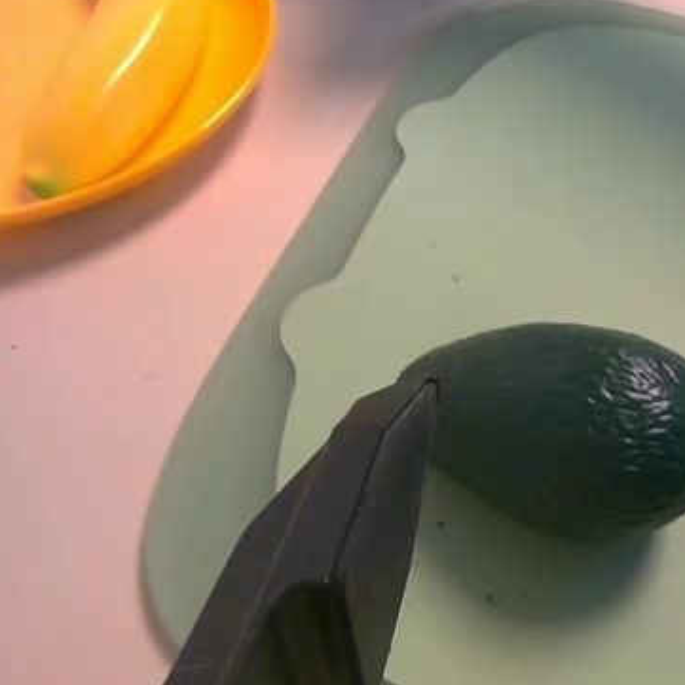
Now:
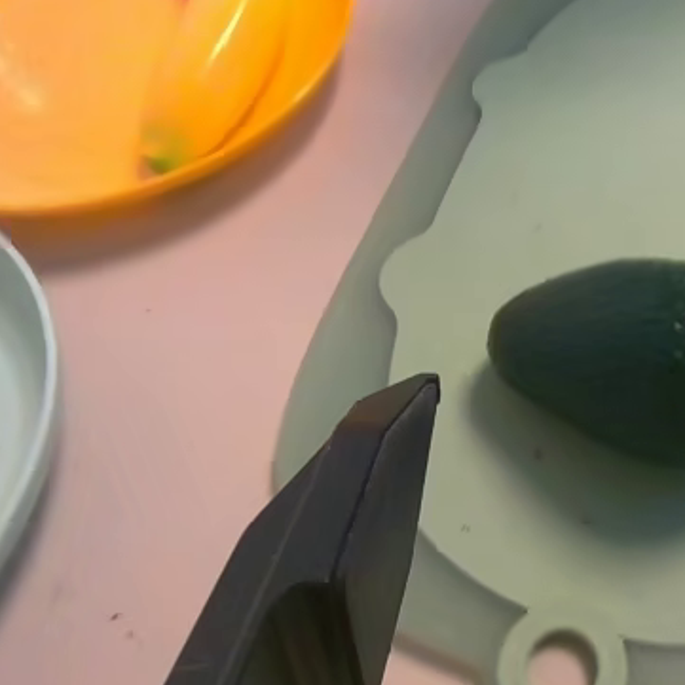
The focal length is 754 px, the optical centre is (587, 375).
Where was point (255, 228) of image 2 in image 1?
[147, 263]
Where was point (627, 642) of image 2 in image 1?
out of view
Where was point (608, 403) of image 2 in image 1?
[513, 478]
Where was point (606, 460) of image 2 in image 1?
[513, 531]
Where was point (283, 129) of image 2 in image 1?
[188, 159]
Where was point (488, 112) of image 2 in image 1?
[411, 156]
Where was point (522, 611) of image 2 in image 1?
out of view
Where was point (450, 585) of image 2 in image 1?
hidden
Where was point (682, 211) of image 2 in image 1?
[606, 270]
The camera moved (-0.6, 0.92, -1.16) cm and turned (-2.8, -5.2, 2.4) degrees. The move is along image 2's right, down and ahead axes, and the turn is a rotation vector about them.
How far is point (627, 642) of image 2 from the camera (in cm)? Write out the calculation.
Match in image 1: out of view, so can't triangulate
Depth by eye ≈ 21.5 cm
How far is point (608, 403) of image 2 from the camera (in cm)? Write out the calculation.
Match in image 1: (513, 478)
Lens distortion: small
With the camera's turn undone = (513, 478) rotated by (2.8, 5.2, -2.4) degrees = (585, 442)
Disparity in y = 442 − 403 = 39 px
Pixels from centre = 442 − 375 = 67 px
Depth = (focal length × move down − pixels from centre × move ahead) / disparity = (754 × 0.92 − 67 × (-1.16)) / 39 = (693.68 − (-77.72)) / 39 = 771.4 / 39 = 19.8 cm
